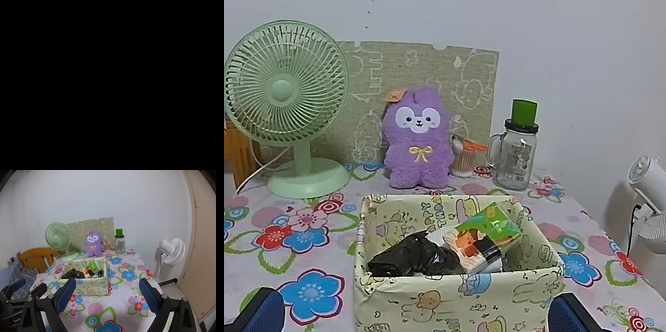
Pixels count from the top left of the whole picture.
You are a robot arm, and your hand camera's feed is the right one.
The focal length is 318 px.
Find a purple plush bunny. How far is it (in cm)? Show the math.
Location: (417, 143)
Endpoints: (387, 140), (448, 136)
Size in the image = √((448 - 387)² + (140 - 136)²) = 61 px
Real size ≈ 12.4 cm
Depth = focal length · real size / size in the image = 318 · 12.4 / 61 = 64.6 cm
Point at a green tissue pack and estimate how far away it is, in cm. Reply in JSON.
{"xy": [489, 223], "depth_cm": 33.5}
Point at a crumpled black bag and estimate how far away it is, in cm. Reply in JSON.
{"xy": [412, 260], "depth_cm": 29.4}
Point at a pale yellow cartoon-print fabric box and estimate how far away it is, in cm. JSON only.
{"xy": [454, 304], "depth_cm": 26.7}
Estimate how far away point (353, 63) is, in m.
0.647
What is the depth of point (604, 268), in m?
0.420
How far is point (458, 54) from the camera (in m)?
0.657
